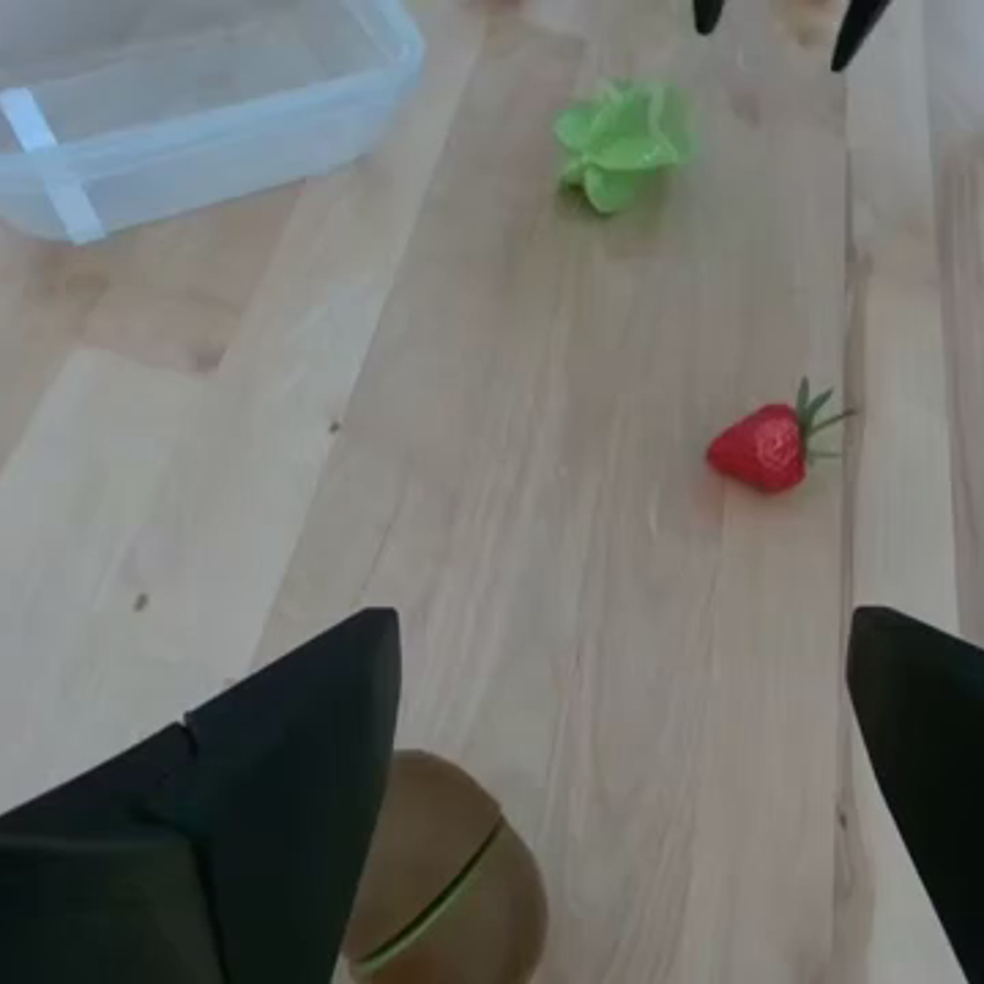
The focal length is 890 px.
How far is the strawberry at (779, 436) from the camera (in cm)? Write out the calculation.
True size ≈ 2.9 cm
Endpoints: (760, 407), (805, 475)
Size in the image = √((805 - 760)² + (475 - 407)²) = 82 px
Distance from the camera = focal length × true size / size in the image = 890 × 2.9 / 82 = 31.5 cm
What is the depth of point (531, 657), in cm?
28.3
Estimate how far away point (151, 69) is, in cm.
36.5
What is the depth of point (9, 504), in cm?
27.0
